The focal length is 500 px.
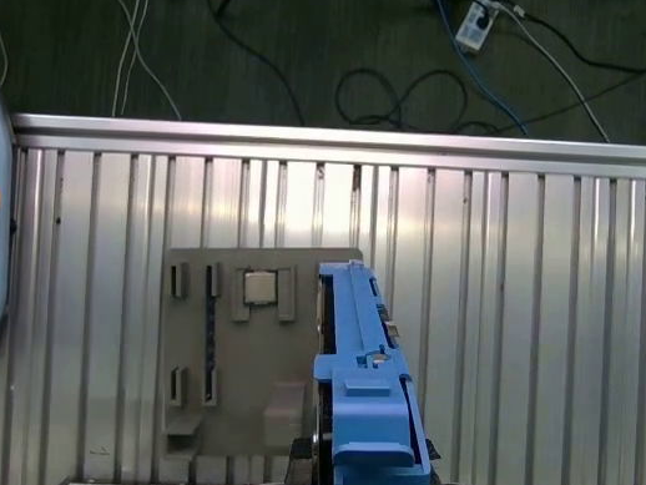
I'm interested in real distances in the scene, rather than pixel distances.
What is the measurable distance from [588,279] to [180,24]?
4.307 ft

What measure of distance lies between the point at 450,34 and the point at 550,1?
1.010 ft

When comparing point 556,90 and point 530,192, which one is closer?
point 530,192

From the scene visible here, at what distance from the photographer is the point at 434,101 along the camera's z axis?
1.42m

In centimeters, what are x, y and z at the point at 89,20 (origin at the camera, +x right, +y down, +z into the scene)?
(-66.7, -63.2, 143.8)

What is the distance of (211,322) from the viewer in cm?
50.6

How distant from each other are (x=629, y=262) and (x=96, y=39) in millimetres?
1458

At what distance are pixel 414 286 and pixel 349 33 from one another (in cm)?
110.0

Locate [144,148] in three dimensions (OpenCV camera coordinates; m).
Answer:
(-0.193, -0.100, 0.539)

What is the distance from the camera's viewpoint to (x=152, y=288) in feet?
1.73

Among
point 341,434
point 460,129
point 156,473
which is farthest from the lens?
point 460,129

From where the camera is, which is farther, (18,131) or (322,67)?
(322,67)

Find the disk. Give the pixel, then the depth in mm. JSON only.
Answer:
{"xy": [361, 378], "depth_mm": 120}

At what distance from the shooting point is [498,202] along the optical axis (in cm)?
53.8

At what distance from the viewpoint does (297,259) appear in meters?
0.52

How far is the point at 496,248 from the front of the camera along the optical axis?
534 millimetres

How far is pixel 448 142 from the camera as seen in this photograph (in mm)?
541

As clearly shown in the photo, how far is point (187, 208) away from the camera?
21.08 inches
